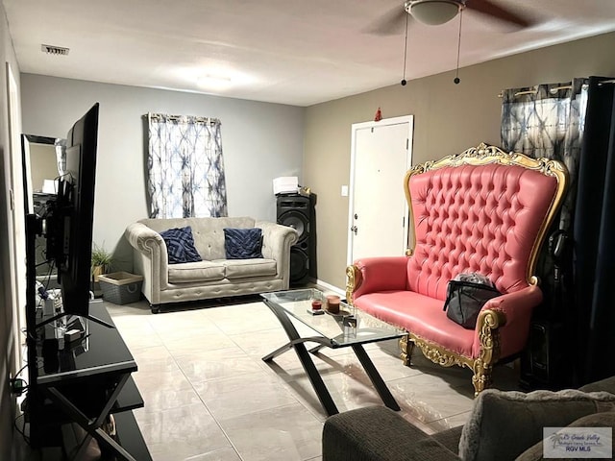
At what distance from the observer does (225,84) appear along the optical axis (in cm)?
482

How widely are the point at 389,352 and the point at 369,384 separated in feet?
2.24

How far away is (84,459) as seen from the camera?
225cm

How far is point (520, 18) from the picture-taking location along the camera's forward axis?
2.73m

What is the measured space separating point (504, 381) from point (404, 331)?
106cm

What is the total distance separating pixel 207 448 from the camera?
2.41m

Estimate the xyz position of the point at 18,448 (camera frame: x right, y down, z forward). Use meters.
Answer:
(-1.41, 1.06, 2.30)

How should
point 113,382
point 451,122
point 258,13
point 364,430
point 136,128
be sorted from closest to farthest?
1. point 364,430
2. point 113,382
3. point 258,13
4. point 451,122
5. point 136,128

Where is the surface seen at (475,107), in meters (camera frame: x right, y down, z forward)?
(1.37, -1.01, 3.87)

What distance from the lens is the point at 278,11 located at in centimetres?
269

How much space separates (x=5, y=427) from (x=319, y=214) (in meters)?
4.49

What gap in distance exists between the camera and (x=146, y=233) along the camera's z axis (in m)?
4.64

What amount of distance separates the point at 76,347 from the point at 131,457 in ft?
1.87

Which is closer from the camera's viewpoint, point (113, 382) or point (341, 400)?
point (113, 382)

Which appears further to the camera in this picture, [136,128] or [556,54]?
[136,128]

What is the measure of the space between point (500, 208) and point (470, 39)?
3.87 feet

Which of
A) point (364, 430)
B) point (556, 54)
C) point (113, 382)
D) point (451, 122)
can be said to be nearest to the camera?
point (364, 430)

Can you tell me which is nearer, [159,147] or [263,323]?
[263,323]

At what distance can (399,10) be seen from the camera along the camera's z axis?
262 cm

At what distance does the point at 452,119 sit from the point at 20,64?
3989 mm

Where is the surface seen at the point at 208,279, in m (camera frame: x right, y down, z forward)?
(-1.05, 0.52, 4.99)

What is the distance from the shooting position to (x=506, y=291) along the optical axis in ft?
10.7

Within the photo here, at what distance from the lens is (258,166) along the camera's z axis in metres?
6.17
